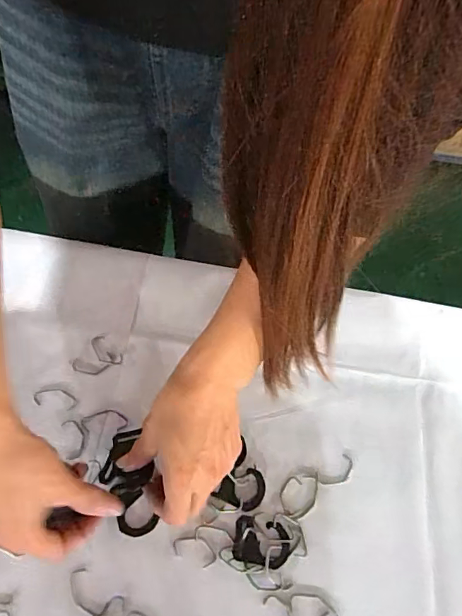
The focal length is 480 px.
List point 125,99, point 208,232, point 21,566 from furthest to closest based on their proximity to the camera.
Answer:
point 208,232
point 125,99
point 21,566

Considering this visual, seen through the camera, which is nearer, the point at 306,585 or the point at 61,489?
the point at 61,489

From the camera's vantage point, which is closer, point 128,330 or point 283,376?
point 283,376

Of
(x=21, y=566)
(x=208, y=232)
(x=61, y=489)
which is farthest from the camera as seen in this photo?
(x=208, y=232)

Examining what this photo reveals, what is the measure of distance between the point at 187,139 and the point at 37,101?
5.52 inches

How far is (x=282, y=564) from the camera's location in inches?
14.51

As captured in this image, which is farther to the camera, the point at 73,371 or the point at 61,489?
the point at 73,371

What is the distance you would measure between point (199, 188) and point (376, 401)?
0.270 metres

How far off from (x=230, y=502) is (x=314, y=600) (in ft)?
0.308

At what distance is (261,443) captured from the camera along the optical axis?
41.3 cm

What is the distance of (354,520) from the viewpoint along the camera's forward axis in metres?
0.393

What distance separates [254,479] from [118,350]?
0.165m

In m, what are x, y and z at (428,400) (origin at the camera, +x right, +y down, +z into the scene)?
(0.177, 0.085, 0.448)

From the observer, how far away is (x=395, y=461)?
423 millimetres

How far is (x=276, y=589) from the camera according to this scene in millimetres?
364

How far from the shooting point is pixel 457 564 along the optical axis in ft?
1.279

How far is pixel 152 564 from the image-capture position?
36.1cm

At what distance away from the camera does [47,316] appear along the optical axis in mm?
438

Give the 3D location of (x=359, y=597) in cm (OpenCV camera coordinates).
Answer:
(9.8, 22.2, 36.8)

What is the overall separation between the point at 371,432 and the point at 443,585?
126 millimetres

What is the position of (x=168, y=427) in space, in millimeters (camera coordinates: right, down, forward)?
(-44, 83, 327)

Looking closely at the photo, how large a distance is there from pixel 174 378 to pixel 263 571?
170 millimetres

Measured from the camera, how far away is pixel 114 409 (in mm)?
412
